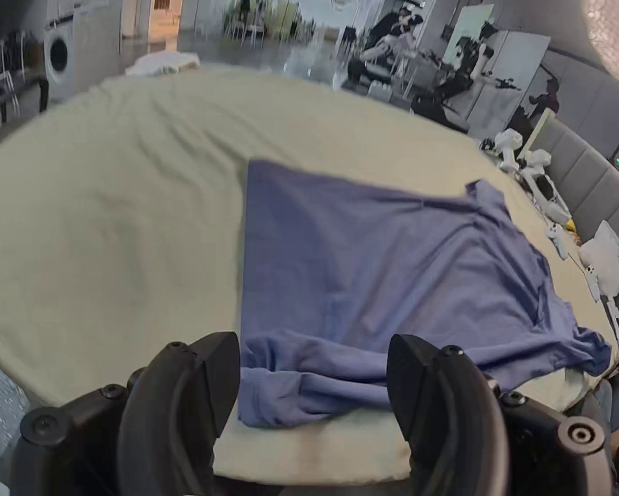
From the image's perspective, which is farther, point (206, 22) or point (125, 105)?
point (206, 22)

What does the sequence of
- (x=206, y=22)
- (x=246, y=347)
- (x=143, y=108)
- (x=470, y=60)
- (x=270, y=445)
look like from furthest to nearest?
(x=206, y=22), (x=470, y=60), (x=143, y=108), (x=246, y=347), (x=270, y=445)

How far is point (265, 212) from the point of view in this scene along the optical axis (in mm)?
312

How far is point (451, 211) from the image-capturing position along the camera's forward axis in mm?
427

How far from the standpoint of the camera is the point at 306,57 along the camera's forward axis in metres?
4.150

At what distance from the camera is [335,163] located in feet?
1.453

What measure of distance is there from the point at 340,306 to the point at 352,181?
23.9 cm

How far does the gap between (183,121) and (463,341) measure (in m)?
0.602

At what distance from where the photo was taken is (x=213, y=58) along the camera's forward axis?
3.016 m

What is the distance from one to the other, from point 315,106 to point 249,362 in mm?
680

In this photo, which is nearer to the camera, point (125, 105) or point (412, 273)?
point (412, 273)

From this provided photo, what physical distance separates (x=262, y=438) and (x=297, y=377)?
5.9 cm

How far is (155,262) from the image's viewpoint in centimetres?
23.3

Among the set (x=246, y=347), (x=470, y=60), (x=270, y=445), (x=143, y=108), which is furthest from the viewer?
(x=470, y=60)

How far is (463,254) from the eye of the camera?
0.358m

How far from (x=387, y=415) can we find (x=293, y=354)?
0.104m

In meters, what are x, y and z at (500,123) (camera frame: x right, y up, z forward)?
(2.189, 1.382, 2.103)

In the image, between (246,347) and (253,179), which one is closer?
(246,347)

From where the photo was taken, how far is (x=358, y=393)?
0.179m

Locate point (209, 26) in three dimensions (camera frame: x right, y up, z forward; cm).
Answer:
(-244.0, 515.6, 410.9)

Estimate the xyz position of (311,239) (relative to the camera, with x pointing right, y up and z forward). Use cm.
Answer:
(0.3, 0.9, 29.9)

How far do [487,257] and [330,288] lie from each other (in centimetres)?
30.4

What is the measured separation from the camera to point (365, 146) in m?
0.534
